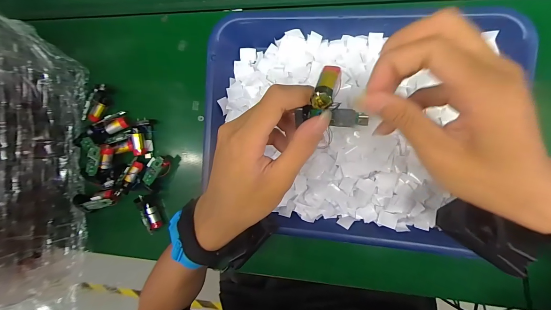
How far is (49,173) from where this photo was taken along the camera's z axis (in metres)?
0.354

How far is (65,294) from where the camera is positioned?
1.332 ft

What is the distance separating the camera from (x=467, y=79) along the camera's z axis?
13.6cm

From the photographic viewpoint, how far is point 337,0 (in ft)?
1.052

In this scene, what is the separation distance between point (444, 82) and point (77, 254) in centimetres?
47.9

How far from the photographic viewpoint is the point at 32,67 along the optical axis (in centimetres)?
30.5

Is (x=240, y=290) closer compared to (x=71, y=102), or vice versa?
(x=71, y=102)

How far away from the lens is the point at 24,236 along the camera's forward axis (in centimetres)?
30.9

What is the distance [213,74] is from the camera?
0.317m

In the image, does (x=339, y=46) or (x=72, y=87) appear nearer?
(x=339, y=46)

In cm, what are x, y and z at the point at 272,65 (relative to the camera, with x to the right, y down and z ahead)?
(-0.4, -10.8, 32.4)

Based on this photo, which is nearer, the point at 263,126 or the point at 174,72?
the point at 263,126

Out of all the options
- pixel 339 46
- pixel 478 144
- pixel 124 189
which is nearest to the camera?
pixel 478 144

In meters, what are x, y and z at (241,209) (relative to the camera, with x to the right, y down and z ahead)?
(-0.026, 0.042, 0.204)

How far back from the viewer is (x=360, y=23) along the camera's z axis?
0.942ft

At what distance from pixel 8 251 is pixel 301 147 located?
0.322 meters

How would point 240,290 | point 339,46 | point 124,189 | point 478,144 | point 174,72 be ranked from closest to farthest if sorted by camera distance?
point 478,144
point 339,46
point 124,189
point 240,290
point 174,72

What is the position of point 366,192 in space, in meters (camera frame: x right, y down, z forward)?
(0.102, 0.042, 0.300)

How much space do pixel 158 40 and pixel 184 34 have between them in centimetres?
8.4

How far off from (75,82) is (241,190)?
0.319m

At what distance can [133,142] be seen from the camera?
1.157 ft

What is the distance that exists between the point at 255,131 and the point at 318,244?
0.289 meters

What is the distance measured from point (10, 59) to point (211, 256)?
0.282 meters
